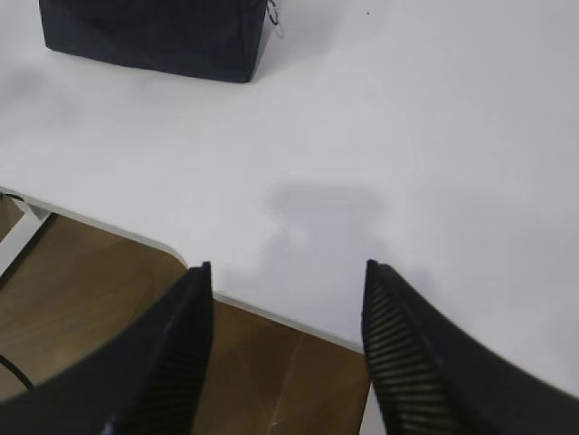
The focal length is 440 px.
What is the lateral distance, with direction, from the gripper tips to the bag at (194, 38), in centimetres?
9 centimetres left
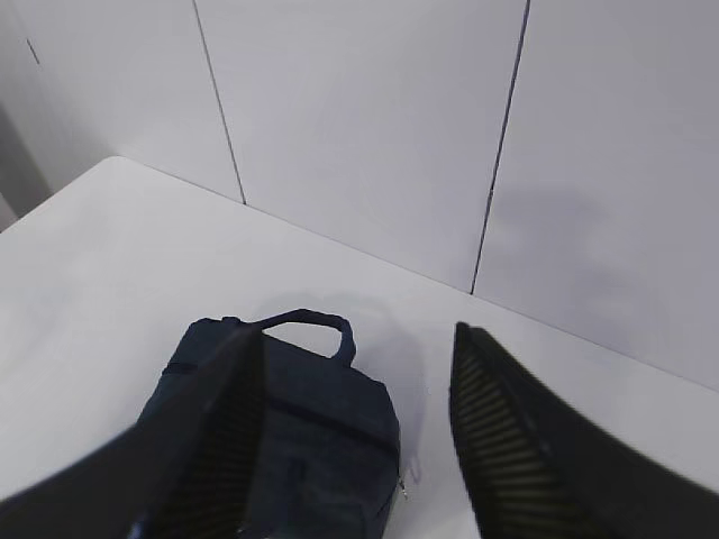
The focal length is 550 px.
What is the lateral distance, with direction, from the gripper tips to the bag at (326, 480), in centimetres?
2 centimetres left
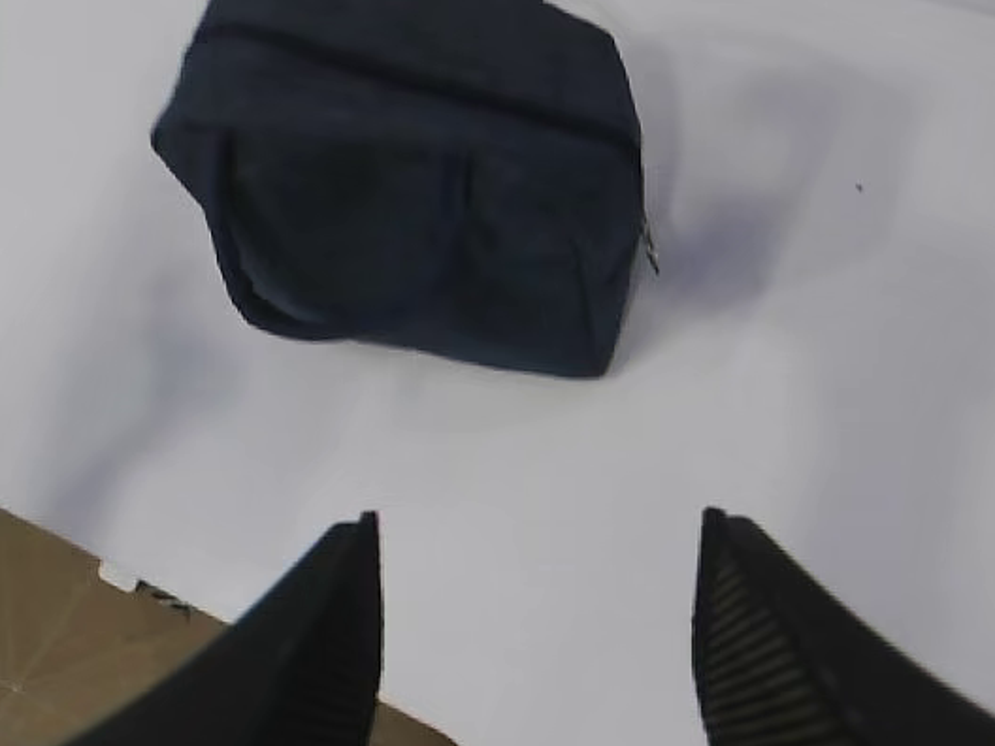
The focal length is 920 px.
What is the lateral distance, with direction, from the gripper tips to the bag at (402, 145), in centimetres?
5 centimetres left
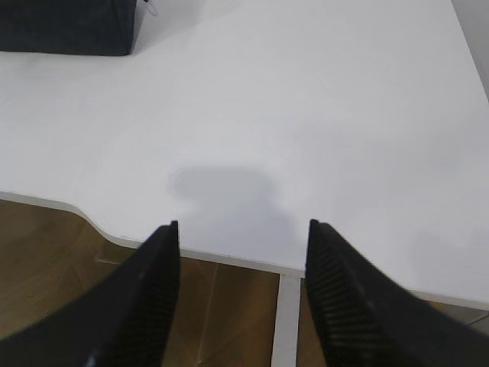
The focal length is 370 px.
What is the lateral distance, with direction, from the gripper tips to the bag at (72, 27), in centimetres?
19 centimetres left
